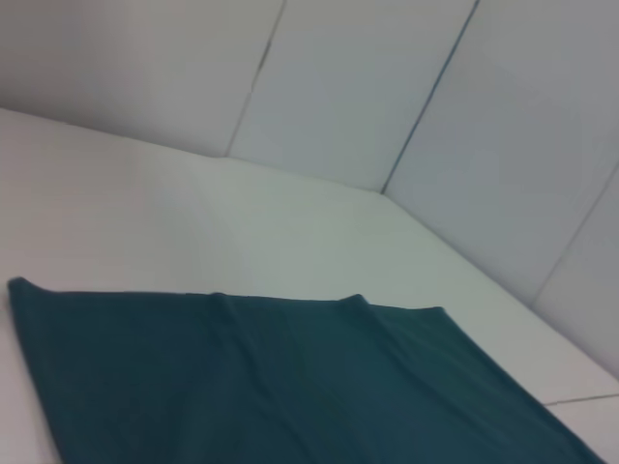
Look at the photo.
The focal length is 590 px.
Could you figure out which of pixel x=43, y=204 and pixel x=507, y=287 is farther away?
(A) pixel x=507, y=287
(B) pixel x=43, y=204
Answer: (A)
What distance separates pixel x=14, y=211 from the camera?
(A) 11.9 inches
(B) 39.0 inches
(C) 6.6 inches
(D) 21.6 inches
Answer: (D)
Please determine how far apart pixel x=76, y=339 and pixel x=397, y=213 are.
(A) 14.5 inches
(B) 6.8 inches
(C) 30.6 inches
(D) 3.2 inches
Answer: (C)
What's the distance from my viewpoint to pixel x=219, y=164?
(A) 20.1 inches
(B) 36.3 inches
Answer: (B)
